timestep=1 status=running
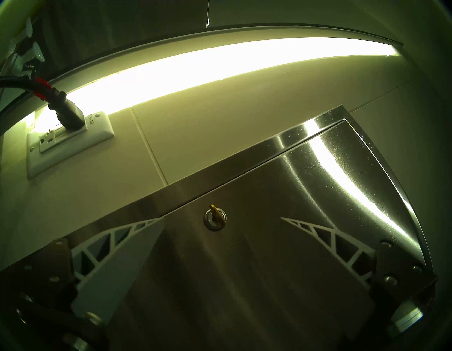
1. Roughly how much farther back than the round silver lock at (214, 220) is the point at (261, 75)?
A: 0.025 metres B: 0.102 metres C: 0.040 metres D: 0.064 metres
B
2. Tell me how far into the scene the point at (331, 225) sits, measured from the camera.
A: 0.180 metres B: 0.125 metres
A
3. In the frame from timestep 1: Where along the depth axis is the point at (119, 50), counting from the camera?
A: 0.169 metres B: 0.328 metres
A
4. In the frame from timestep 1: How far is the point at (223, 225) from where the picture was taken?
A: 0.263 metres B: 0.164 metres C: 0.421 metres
B
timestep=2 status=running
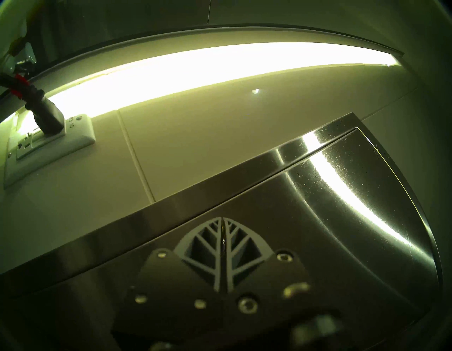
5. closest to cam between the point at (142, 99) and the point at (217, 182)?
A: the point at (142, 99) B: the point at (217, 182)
B
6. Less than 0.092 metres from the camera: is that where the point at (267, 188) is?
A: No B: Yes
A
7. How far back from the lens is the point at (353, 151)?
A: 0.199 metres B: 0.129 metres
A
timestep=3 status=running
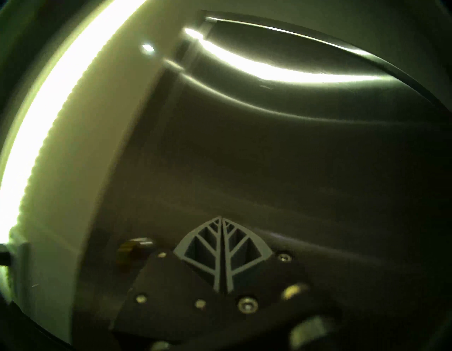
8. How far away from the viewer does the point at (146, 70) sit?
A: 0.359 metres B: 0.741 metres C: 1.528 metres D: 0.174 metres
D
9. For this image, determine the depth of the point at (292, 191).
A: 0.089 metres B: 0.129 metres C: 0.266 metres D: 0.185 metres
B
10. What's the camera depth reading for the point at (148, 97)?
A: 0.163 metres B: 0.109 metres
A
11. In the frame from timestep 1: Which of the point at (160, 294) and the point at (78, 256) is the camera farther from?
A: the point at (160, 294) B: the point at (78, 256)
A
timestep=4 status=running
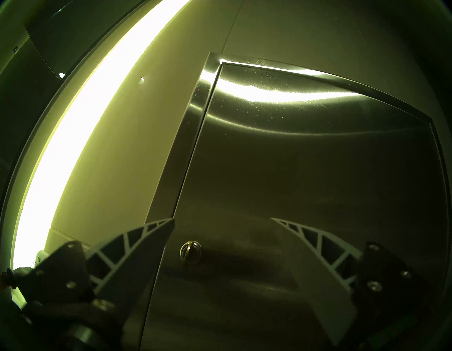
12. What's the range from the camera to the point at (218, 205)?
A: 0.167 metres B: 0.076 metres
A
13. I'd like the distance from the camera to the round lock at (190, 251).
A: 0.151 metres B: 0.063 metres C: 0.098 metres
A
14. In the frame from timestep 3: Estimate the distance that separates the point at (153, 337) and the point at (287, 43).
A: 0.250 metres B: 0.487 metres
A
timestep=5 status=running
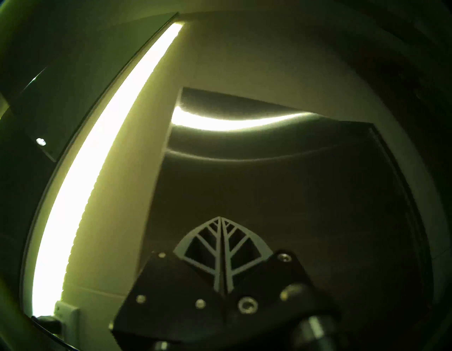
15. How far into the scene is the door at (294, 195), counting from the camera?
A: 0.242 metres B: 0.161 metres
A
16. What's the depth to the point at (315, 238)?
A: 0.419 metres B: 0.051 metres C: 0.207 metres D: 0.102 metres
C
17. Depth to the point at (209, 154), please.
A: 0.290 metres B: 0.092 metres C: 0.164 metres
A
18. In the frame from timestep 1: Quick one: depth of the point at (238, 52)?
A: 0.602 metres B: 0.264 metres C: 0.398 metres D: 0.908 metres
B
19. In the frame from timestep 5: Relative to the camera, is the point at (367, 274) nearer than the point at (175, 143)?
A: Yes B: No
A
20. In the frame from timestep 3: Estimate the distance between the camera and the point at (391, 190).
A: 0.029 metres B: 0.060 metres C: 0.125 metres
C
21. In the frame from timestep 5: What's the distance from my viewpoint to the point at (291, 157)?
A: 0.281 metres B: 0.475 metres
A
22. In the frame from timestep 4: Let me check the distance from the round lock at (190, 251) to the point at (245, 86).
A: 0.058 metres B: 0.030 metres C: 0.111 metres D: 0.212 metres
D
